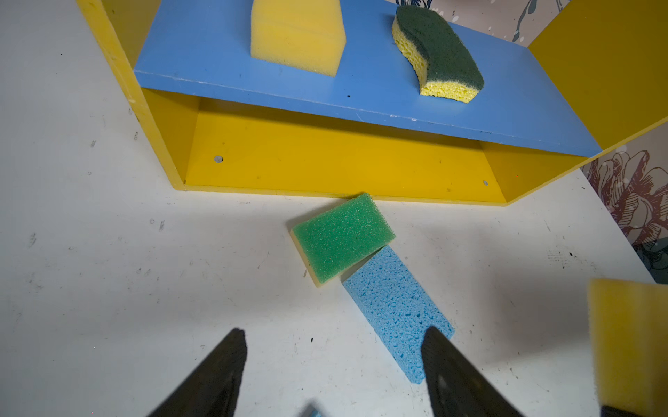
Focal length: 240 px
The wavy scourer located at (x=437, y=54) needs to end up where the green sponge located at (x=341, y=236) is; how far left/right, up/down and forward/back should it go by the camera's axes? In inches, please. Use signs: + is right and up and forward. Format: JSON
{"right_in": -3.6, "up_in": -6.7, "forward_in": 2.1}
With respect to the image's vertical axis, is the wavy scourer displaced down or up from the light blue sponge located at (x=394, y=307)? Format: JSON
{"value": "up"}
